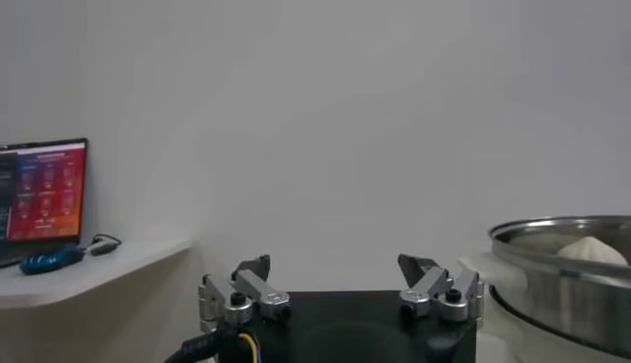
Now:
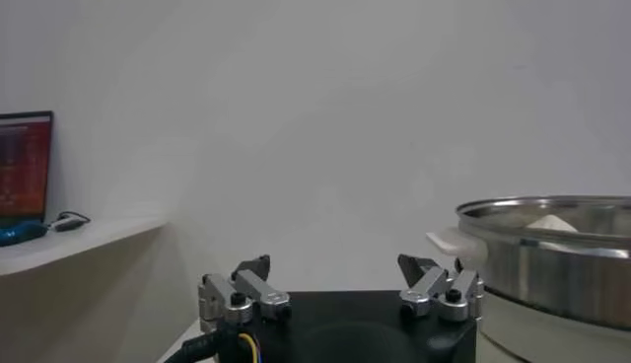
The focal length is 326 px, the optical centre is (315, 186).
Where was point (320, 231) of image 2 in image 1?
[345, 250]
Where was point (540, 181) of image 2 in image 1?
[573, 197]
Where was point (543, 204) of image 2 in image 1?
[581, 224]
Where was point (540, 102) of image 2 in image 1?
[570, 115]
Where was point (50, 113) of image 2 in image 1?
[85, 140]
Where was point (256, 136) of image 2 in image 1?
[280, 157]
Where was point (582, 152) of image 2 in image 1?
[617, 165]
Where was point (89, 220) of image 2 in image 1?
[120, 242]
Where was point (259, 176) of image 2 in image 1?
[284, 196]
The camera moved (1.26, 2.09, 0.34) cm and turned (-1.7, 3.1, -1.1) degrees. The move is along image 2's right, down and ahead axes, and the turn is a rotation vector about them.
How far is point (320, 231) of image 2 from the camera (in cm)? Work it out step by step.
Match in image 1: (345, 250)
Lens distortion: small
With the camera's turn undone = (345, 250) rotated by (1.7, -3.1, 1.1) degrees = (326, 240)
Disparity in y = 240 - 231 = 9 px, too small to triangulate
Depth by eye ~ 68.1 cm
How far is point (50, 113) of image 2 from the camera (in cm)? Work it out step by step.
Match in image 1: (85, 140)
Lens distortion: small
With the camera's turn undone = (85, 140) rotated by (1.7, -3.1, 1.1) degrees = (57, 123)
Disparity in y = 123 - 113 = 10 px
Pixels from centre = 123 - 186 = -63 px
Depth = (focal length * move down - pixels from centre * move ahead) / disparity = (326 * 2.09 - (-63) * 0.34) / 10 = (681.34 - (-21.42)) / 10 = 702.76 / 10 = 70.3 cm
